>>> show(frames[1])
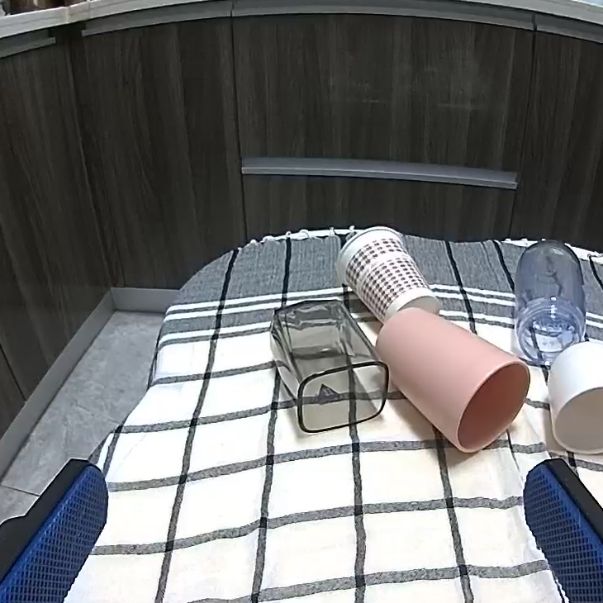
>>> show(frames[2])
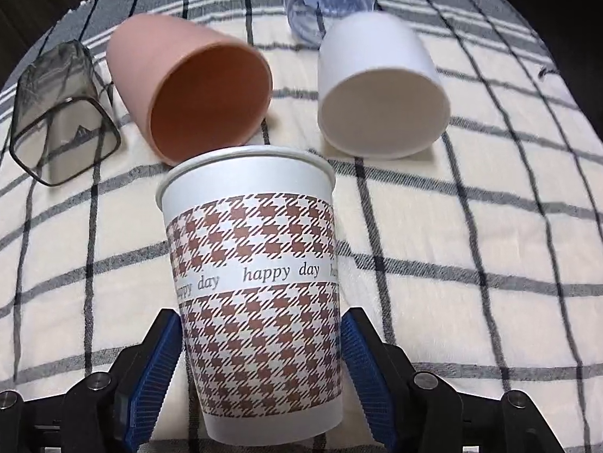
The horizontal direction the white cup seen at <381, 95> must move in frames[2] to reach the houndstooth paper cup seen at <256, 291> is left.
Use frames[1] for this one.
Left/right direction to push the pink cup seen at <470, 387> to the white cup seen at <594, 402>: right.
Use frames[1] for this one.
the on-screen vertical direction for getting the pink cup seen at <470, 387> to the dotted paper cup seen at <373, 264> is up
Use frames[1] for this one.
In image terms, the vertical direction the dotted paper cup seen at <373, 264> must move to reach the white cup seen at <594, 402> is down.
